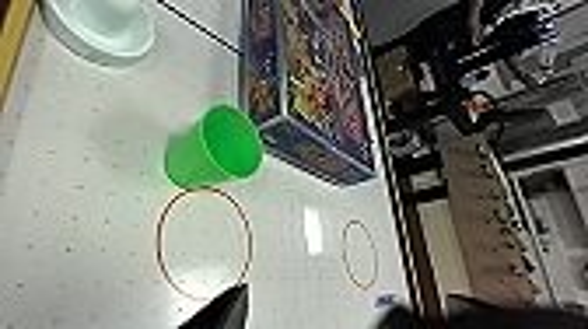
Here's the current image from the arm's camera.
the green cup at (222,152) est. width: 9.9 centimeters.
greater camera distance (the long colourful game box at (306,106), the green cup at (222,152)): The long colourful game box.
